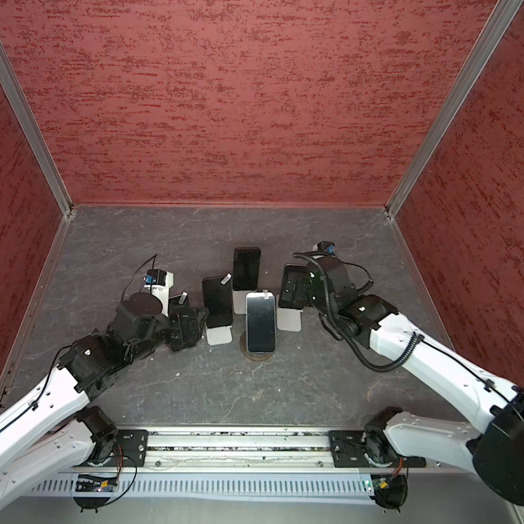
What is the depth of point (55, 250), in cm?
116.5
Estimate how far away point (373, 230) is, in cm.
117.9
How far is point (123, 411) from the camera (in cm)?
80.8
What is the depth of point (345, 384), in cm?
85.2
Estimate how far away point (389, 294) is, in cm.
101.9
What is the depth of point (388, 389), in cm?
84.4
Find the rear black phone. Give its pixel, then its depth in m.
(246, 259), 1.073 m
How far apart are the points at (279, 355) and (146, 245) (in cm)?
53.8
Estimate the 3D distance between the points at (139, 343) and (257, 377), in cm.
41.7
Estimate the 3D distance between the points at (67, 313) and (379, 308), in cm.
80.3
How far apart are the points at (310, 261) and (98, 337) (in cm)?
38.6
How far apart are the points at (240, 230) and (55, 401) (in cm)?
80.5
